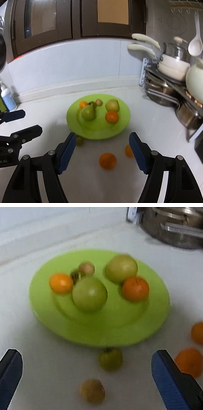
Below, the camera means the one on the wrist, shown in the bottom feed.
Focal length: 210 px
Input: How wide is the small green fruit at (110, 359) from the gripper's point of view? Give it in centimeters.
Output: 3.0 cm
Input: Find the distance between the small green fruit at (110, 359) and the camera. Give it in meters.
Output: 0.240 m
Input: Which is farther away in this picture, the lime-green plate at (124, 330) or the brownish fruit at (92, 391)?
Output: the lime-green plate
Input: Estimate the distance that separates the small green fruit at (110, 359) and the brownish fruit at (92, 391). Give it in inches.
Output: 1.9 in
